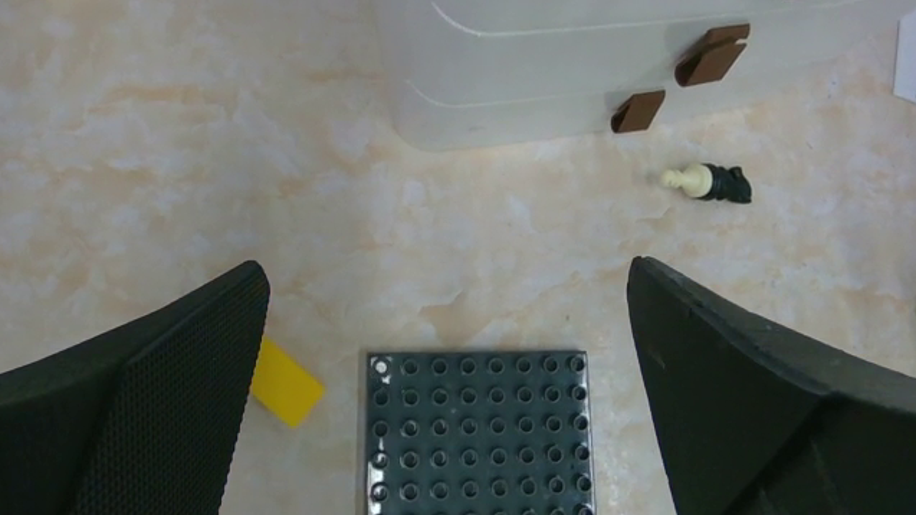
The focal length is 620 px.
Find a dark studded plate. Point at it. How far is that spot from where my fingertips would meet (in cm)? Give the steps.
Where the fingertips would meet: pixel (447, 273), depth ≈ 14.9 cm
Dark studded plate: pixel (478, 445), depth ≈ 34.0 cm
Ahead = object depth - fingertip depth = 34.0 - 14.9 = 19.1 cm
Right of the fingertips ≈ 1.7 cm
Down from the fingertips ≈ 11.9 cm
Distance = √(ahead² + right² + down²) = √(19.1² + 1.7² + 11.9²) = 22.6 cm
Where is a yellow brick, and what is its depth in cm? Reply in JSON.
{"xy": [284, 380], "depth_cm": 31.6}
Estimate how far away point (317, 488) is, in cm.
32.9
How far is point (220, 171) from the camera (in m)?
0.361
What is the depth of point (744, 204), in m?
0.412
